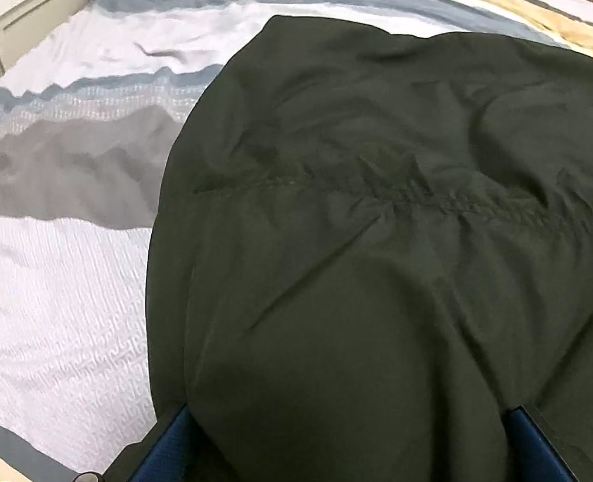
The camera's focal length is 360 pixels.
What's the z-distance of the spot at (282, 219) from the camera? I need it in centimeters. 12.3 cm.
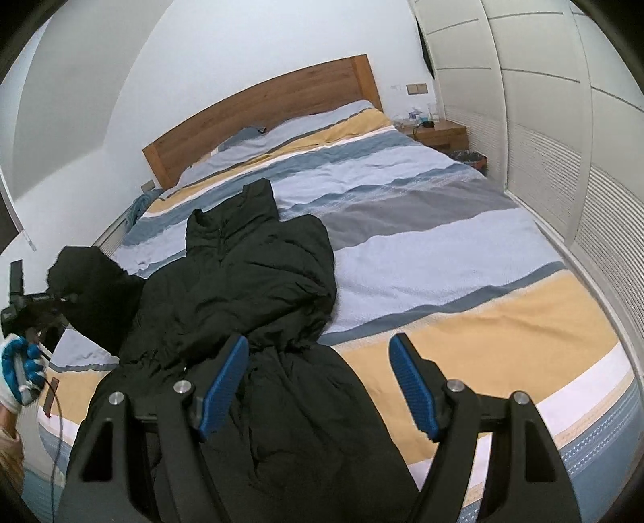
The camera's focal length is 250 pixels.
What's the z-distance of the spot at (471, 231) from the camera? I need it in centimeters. 39.6 cm.
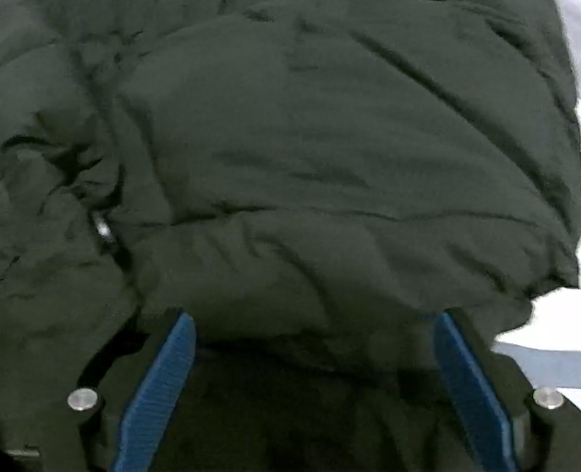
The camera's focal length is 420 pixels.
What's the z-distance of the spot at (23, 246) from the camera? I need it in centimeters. 15.4 cm.
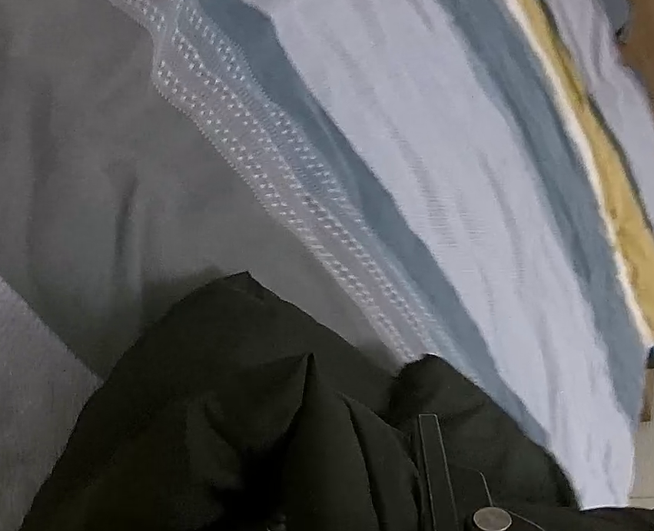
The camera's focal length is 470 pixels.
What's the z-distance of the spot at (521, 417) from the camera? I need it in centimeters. 47.9 cm.
